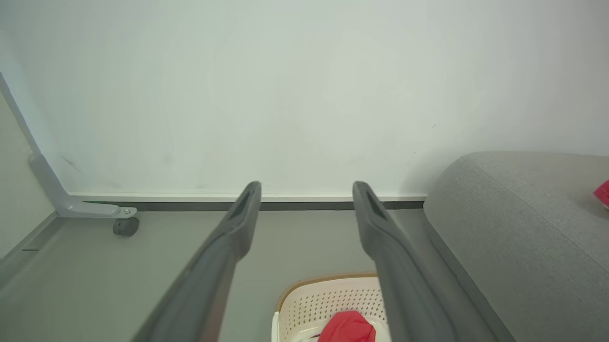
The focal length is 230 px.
Between the basket located at (328,299) and pixel (296,271), the lens is nearest to the basket located at (328,299).
Pixel (444,180) lies at roughly 26 in from the camera.
By my estimate, pixel (440,16) is 21 in from the camera.
